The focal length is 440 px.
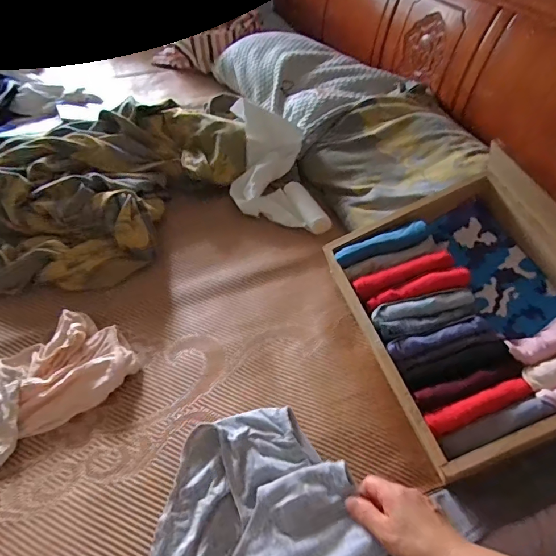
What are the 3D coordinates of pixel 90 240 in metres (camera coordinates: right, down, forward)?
(-0.326, -0.066, 0.765)

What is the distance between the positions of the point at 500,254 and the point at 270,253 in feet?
1.287

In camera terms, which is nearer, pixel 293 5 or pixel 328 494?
pixel 328 494

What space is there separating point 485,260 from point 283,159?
470 mm

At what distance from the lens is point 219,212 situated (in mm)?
916

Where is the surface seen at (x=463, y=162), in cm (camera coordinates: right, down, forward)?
(34.6, -21.5, 81.9)

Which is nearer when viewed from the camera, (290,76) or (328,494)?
(328,494)

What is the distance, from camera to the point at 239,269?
81.1 centimetres

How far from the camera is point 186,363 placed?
0.650 meters

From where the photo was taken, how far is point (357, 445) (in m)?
0.568

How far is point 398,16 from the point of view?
1.212m

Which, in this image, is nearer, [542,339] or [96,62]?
[542,339]

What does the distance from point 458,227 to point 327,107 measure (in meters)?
0.456

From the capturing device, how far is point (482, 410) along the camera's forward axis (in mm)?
523

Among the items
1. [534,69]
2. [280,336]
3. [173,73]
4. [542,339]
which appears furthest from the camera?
[173,73]

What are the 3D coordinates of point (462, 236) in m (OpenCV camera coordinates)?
(0.304, -0.068, 0.725)

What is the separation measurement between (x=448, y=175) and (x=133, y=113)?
2.221 ft

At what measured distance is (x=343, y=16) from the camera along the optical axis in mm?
1397

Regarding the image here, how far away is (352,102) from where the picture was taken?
1.017 meters

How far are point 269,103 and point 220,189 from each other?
0.325 metres

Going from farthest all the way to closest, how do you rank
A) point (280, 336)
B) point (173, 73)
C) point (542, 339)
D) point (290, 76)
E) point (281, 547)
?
point (173, 73) > point (290, 76) > point (280, 336) > point (542, 339) > point (281, 547)

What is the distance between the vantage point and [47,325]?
0.712 metres

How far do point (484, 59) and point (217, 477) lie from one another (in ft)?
3.336
